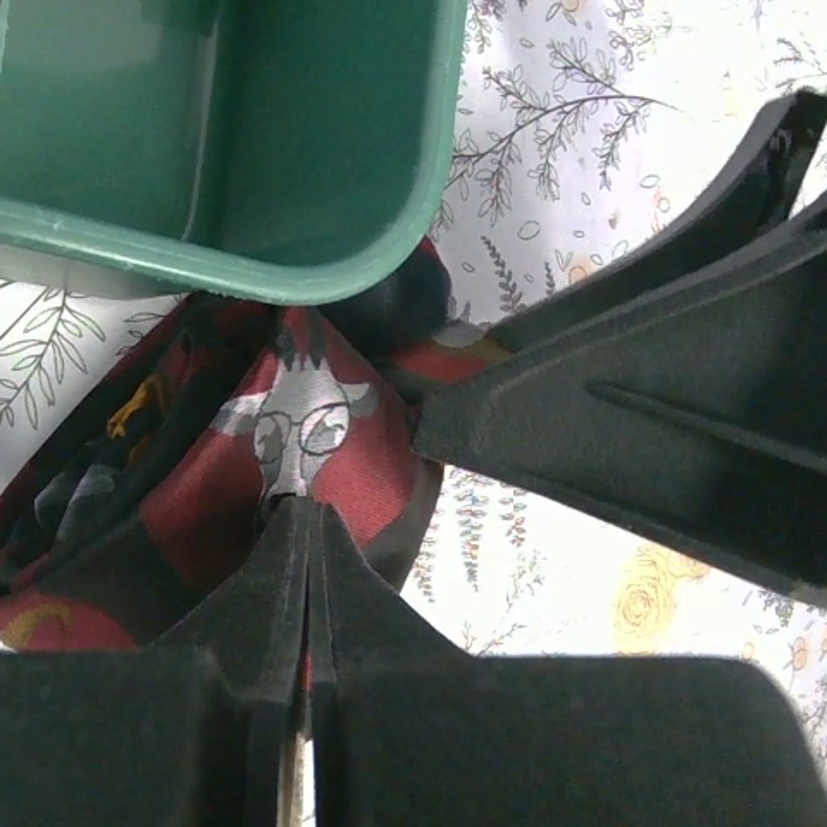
What forward distance along the gripper's pointing direction separates the fingertips from the rigid green plastic tray at pixel <109, 147> in cm? Number only.

7.8

The rigid green plastic tray at pixel <109, 147>, left or right of the fingertips, and how much in cm? Number only. Count right as positive.

-4.8

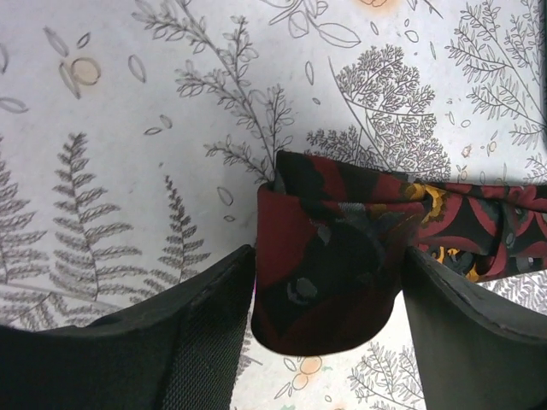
The fabric at pixel <345, 213>, left or right of the fingertips, and how much in cm? Number only. Count right as positive.

0.6

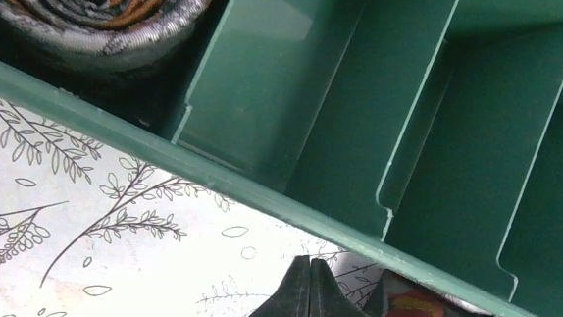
The rigid green plastic tray at pixel <445, 114>, left or right of the fingertips, and how much in cm? Number only. Positive means right.

6.4

